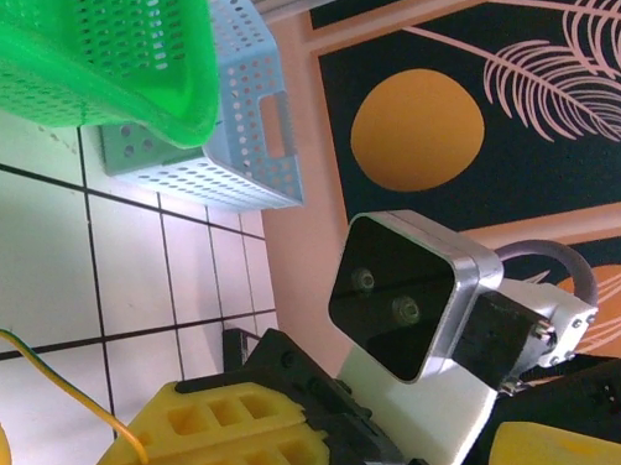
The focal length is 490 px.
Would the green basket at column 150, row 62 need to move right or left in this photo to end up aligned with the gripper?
right
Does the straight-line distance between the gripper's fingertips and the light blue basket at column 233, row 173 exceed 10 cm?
yes
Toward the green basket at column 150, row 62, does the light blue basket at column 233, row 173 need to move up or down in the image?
up
